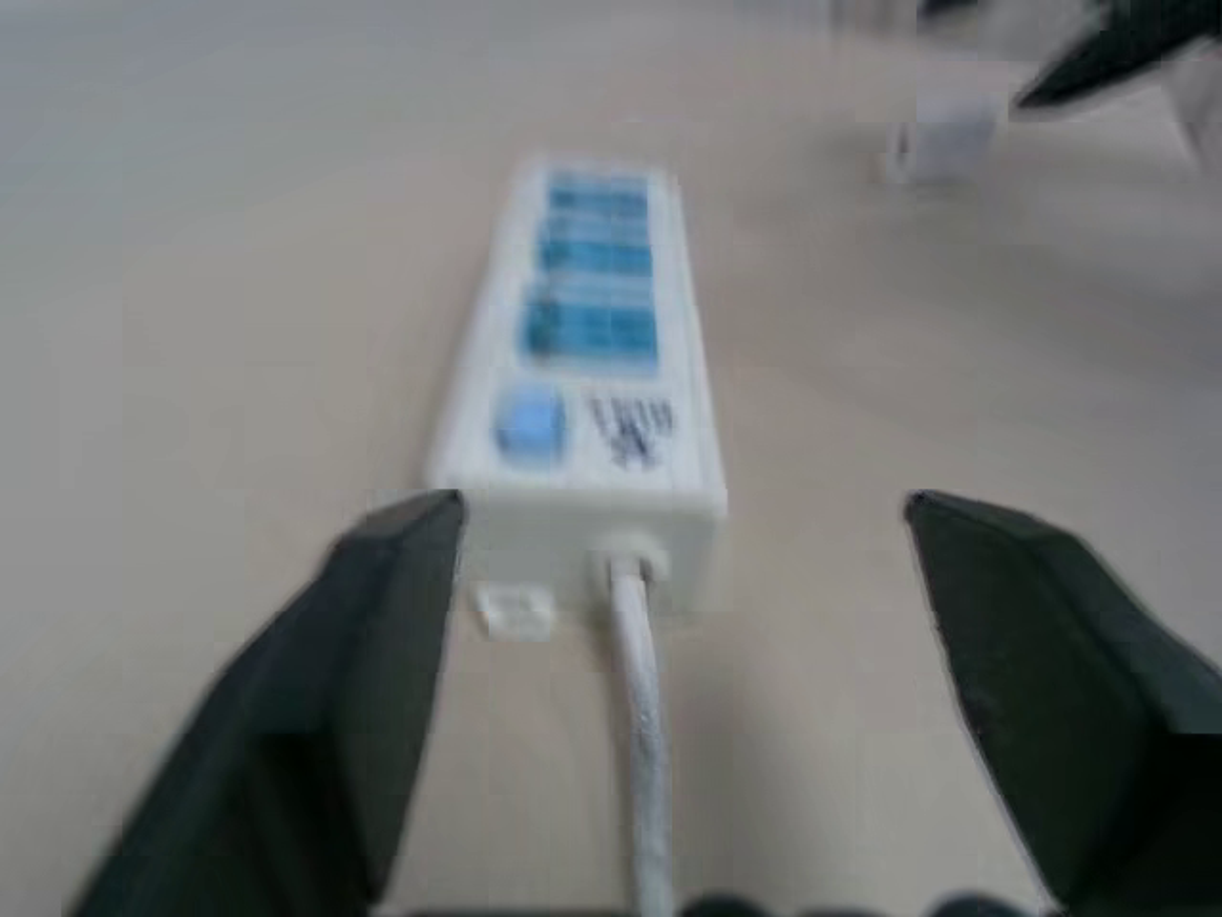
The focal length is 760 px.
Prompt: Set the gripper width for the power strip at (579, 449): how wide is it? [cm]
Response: 6 cm

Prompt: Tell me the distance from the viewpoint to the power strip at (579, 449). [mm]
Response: 151 mm

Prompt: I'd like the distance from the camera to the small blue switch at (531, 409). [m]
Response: 0.16 m

